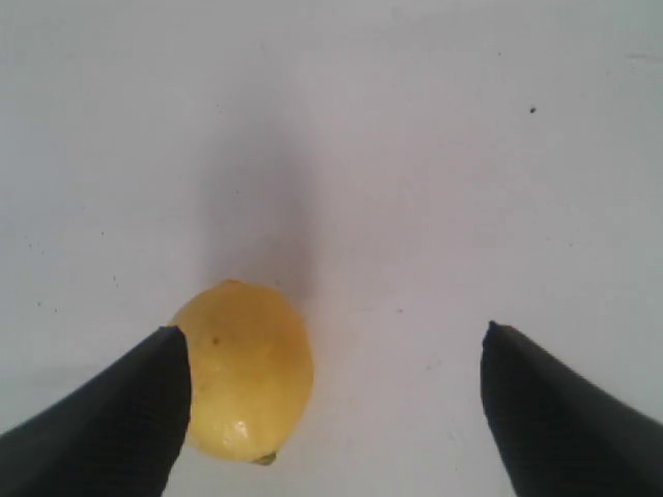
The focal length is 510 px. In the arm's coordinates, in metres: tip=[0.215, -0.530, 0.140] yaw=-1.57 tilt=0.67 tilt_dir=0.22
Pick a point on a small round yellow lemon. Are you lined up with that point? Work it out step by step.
Small round yellow lemon: pixel (250, 367)
Going straight down, the gripper lands at: (373, 369)
Offset right in the picture ≈ -0.034 m
Offset up in the picture ≈ -0.001 m
Picture right, in the arm's axes = (cos(yaw), sin(yaw)) = (cos(-1.57), sin(-1.57)) = (0.001, -1.000)
Picture up, in the arm's axes = (-sin(yaw), cos(yaw)) = (1.000, 0.001)
Move = offset right * picture right + offset up * picture up = -0.034 * (0.001, -1.000) + (-0.001) * (1.000, 0.001) = (-0.001, 0.034) m
Goal = tip + move = (0.215, -0.530) + (-0.001, 0.034) = (0.214, -0.496) m
Distance to move = sqrt((-0.001)^2 + 0.034^2) = 0.034 m
Lined up (within 0.02 m)? 0.034 >= 0.02, so no
